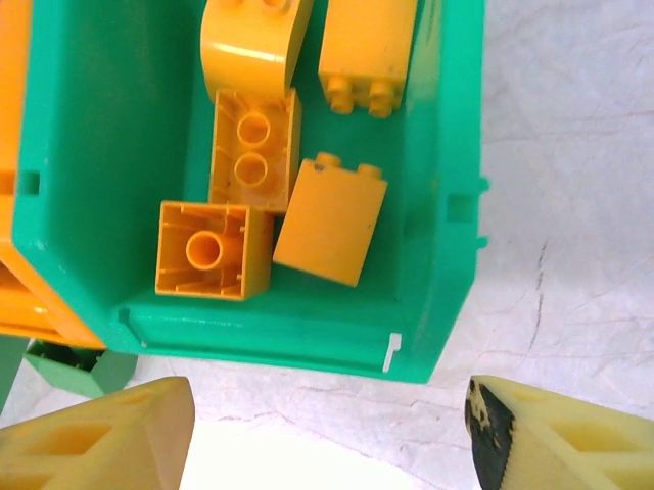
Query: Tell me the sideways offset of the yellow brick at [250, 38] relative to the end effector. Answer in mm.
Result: left by 27 millimeters
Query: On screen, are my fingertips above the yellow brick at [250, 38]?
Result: nope
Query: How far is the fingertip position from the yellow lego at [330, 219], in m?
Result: 0.066 meters
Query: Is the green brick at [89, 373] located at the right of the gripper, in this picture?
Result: nope
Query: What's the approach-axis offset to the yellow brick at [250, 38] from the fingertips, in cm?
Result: 9.0 centimeters
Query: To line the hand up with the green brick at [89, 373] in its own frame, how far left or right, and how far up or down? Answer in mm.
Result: left by 94 millimeters, then down by 42 millimeters
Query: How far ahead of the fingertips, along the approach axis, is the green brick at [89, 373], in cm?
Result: 5.1 centimeters
